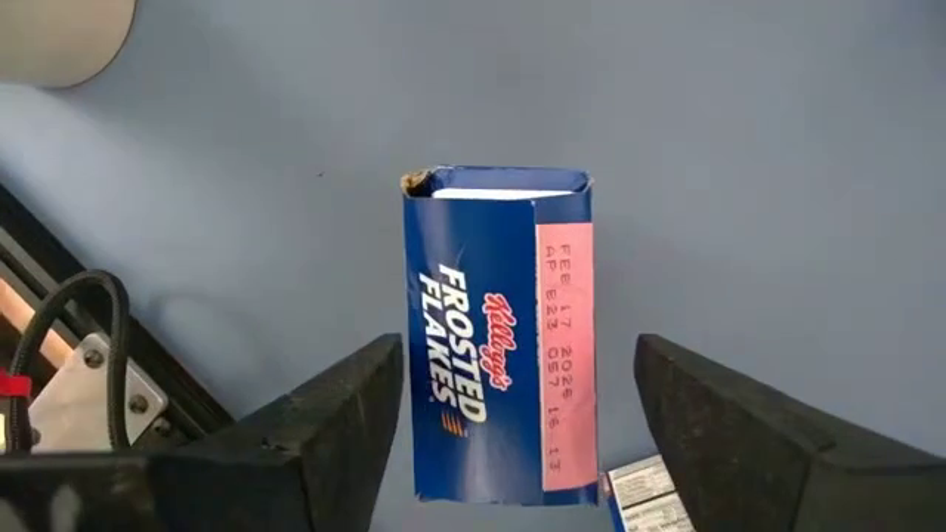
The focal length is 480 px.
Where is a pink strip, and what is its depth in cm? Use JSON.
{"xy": [566, 241], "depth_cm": 9.3}
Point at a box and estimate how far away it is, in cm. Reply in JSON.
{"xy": [497, 220], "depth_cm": 9.2}
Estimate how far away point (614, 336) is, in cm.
21.8
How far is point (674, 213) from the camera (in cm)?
21.0
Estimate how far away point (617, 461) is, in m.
0.223
